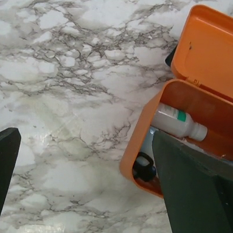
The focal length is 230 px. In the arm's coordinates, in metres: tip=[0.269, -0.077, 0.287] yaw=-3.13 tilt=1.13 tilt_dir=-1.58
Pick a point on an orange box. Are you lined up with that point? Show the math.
Orange box: pixel (220, 46)
Where the gripper would land if lowered vertically: (81, 155)
Error right in the picture ≈ 0.232 m
Error up in the picture ≈ 0.176 m
Picture right, in the arm's axes = (cos(yaw), sin(yaw)) = (cos(-3.13), sin(-3.13)) = (-1.000, -0.012)
Picture up, in the arm's axes = (-sin(yaw), cos(yaw)) = (0.012, -1.000)
Move = error right × picture right + error up × picture up = 0.232 × (-1.000, -0.012) + 0.176 × (0.012, -1.000) = (-0.230, -0.179) m
New position = tip + move = (0.269, -0.077) + (-0.230, -0.179) = (0.039, -0.256) m
Length of the move = √((-0.230)² + (-0.179)²) = 0.291 m
Lined up (within 0.02 m)? 0.291 ≥ 0.02, so no
